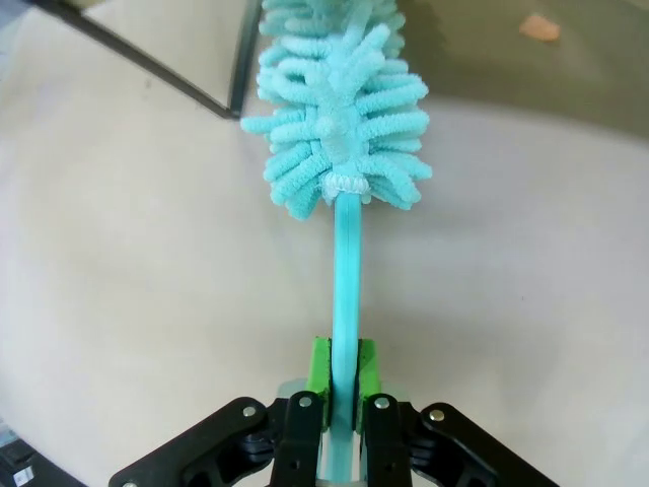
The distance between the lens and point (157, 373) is 266 millimeters.
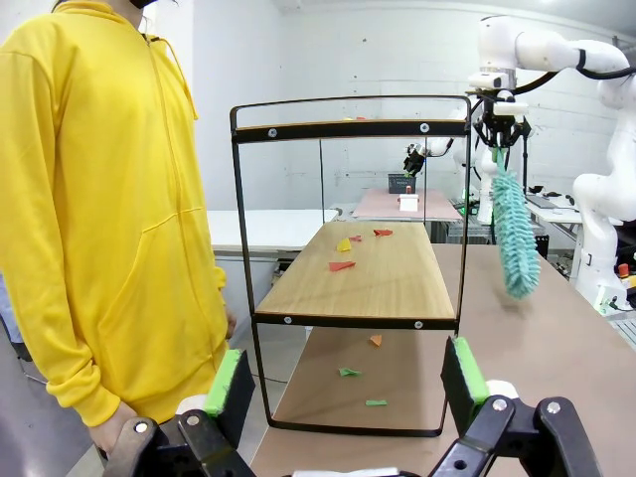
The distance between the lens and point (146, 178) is 462 millimeters.
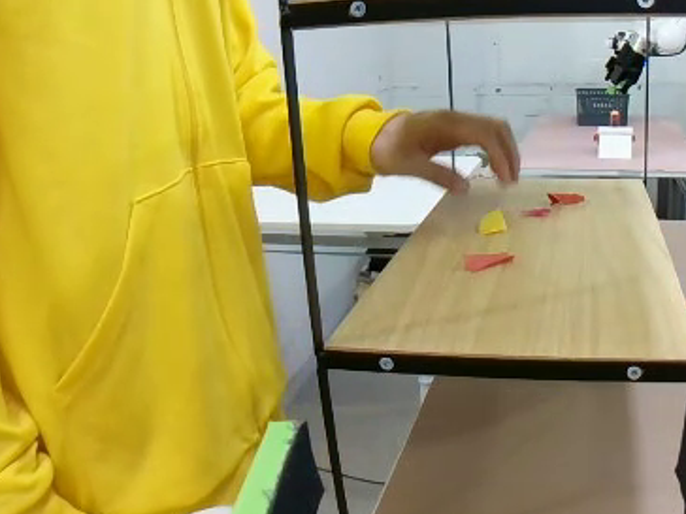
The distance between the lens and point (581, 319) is 362 millimeters.
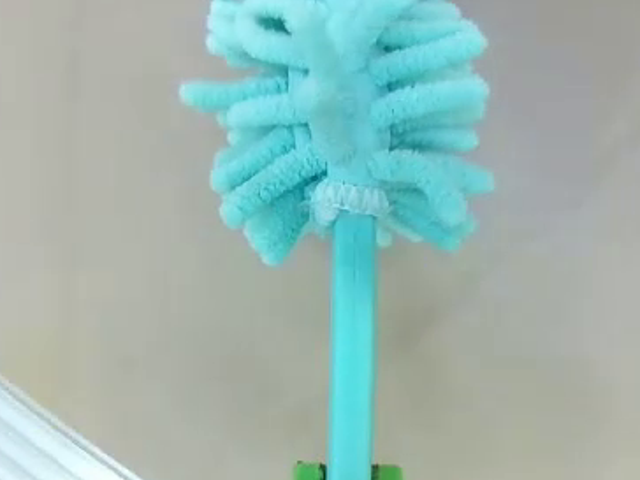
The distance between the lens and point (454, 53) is 132 millimeters.
